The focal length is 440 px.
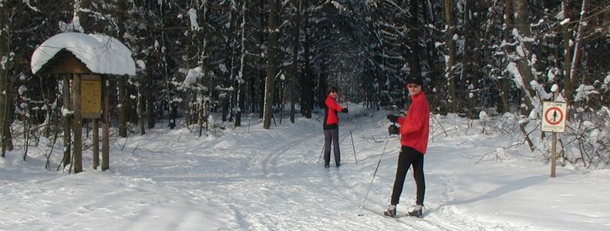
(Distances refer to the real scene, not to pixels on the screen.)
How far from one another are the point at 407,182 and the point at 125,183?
15.7 ft

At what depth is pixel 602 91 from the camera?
8810mm

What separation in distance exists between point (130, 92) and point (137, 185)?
15.6 meters

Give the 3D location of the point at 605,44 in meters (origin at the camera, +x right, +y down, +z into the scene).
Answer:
(13.75, -3.26, 20.23)

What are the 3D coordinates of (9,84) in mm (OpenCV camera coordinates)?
(-6348, -671, 9502)

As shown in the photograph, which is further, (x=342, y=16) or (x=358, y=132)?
(x=342, y=16)

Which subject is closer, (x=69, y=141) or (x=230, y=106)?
(x=69, y=141)

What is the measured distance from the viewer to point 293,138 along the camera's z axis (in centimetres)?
1917

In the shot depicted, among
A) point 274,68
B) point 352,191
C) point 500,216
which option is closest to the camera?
point 500,216

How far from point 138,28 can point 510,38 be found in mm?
14796

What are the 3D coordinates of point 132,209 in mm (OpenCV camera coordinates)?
(-2068, 1131, 5295)

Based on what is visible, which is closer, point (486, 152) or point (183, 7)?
point (486, 152)

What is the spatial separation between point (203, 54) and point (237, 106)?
4618mm

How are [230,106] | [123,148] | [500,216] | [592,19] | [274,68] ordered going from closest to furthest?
[500,216] → [592,19] → [123,148] → [274,68] → [230,106]

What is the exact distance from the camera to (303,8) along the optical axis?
23.5 m

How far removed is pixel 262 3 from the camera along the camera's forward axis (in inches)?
984

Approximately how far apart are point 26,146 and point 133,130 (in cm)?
1221

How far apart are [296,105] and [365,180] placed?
50994 mm

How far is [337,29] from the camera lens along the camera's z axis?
94.3ft

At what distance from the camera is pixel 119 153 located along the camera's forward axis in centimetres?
1144

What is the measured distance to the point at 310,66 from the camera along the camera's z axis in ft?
102

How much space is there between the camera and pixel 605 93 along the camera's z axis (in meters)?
8.88

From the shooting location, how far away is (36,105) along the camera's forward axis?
19.0 m
